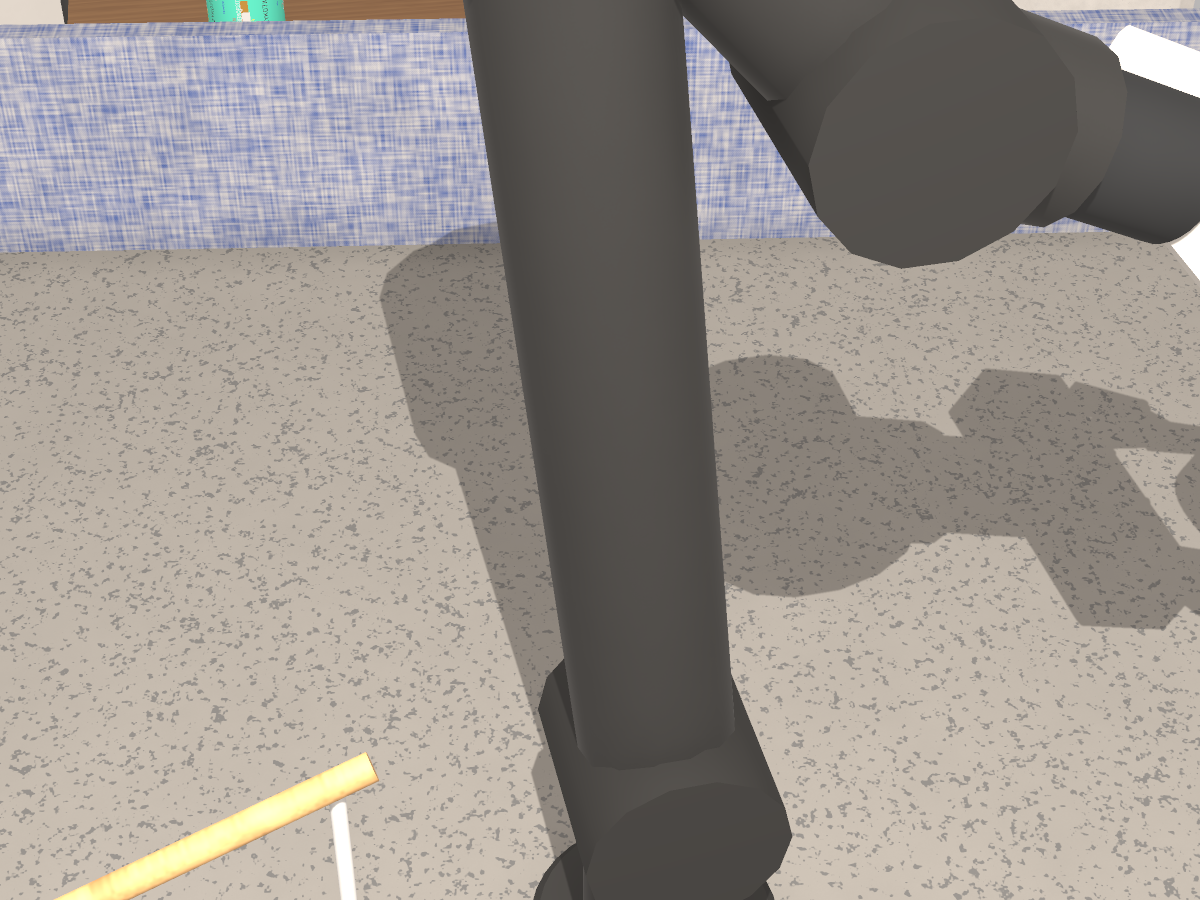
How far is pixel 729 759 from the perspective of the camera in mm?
781

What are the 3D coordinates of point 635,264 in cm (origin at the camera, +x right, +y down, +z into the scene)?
(1.1, -5.9, 61.8)

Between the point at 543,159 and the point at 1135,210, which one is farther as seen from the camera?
the point at 1135,210

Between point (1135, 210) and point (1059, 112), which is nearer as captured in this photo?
point (1059, 112)

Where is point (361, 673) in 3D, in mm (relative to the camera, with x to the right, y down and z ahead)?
(-130, 122, 1053)

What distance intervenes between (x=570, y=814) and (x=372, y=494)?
0.406m

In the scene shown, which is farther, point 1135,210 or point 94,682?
point 94,682

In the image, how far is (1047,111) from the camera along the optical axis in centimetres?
59.2

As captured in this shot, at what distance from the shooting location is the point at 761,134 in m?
1.343

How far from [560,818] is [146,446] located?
39.7cm

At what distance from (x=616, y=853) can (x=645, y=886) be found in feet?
0.091

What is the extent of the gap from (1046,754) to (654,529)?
1.335 feet

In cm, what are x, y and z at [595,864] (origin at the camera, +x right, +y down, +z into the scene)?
(-0.2, 16.8, 78.0)

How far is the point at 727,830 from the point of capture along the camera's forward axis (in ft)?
2.579

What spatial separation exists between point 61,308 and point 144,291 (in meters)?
0.057

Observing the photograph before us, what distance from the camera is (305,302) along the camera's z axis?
1.328m

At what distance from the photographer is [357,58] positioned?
1.291 m

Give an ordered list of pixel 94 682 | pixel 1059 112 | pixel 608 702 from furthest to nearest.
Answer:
1. pixel 94 682
2. pixel 608 702
3. pixel 1059 112

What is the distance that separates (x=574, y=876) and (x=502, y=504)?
12.33 inches

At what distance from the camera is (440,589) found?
110.6 cm

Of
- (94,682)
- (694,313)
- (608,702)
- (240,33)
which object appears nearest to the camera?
(694,313)

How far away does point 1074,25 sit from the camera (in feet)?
4.270

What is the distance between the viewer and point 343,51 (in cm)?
128.7
